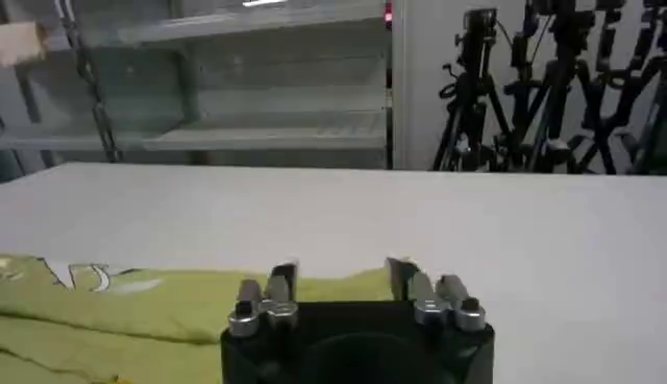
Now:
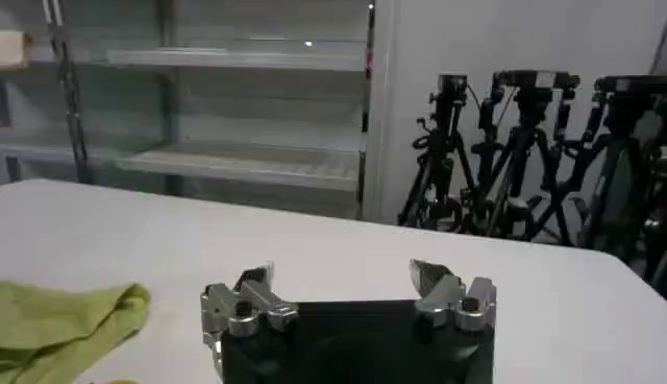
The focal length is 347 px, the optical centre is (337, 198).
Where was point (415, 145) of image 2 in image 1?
[441, 94]
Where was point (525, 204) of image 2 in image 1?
[566, 145]
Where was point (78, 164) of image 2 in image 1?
[107, 150]
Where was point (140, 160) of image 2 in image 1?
[164, 139]
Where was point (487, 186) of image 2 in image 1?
[523, 129]
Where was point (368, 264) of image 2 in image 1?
[412, 212]
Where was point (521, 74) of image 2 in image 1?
[557, 0]
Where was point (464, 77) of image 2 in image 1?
[493, 10]
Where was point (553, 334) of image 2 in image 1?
[628, 265]
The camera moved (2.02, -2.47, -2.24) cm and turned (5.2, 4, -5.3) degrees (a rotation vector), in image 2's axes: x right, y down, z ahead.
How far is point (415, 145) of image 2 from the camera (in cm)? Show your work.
In image 1: (441, 94)
Lens distortion: small
Corrected for the turn = (441, 94) rotated by (-5.2, -4, 5.3) degrees = (421, 138)
Shift in y = 138 - 145 = -7 px, too small to triangulate
Estimated depth ≈ 131.6 cm
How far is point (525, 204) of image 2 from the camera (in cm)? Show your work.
In image 1: (566, 145)
Lens distortion: small
Corrected for the turn = (566, 145) rotated by (-5.2, -4, 5.3) degrees = (534, 198)
Shift in x = 534 - 525 = 9 px, too small to triangulate
Estimated depth ≈ 119.8 cm
